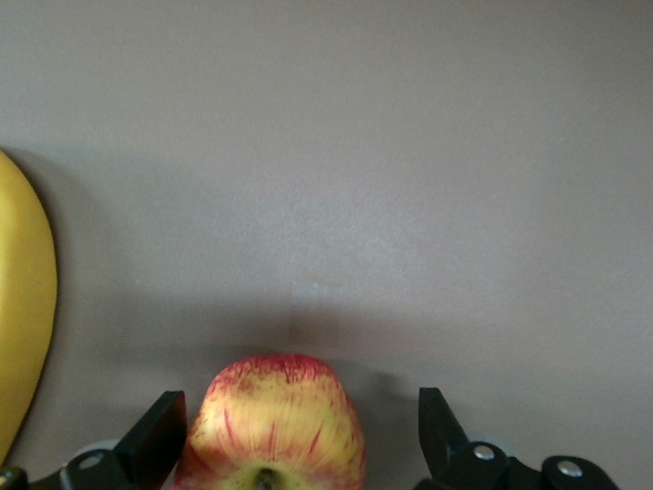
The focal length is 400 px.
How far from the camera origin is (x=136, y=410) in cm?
18.1

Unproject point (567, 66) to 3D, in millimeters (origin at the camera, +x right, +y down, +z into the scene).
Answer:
(122, -94, 201)

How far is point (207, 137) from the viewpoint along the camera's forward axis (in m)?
0.191

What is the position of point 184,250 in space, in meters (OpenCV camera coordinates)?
(-0.069, 0.001, 0.187)

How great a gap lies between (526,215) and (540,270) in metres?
0.027

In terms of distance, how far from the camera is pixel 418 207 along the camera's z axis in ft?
0.633

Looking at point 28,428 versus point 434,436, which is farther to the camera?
point 28,428

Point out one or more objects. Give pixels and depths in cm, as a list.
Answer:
- apple (272, 425): 13.0 cm
- banana (21, 305): 16.2 cm

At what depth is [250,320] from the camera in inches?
7.33

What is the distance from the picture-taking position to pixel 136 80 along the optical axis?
7.57 inches

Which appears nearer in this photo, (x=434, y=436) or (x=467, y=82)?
(x=434, y=436)

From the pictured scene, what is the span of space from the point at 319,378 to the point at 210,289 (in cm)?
7.2

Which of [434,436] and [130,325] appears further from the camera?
[130,325]

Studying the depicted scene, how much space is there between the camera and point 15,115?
0.620ft

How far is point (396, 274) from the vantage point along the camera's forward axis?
0.190m

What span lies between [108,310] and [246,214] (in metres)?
0.078

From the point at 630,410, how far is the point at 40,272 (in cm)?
28.2

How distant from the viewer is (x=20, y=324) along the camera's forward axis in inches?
6.36
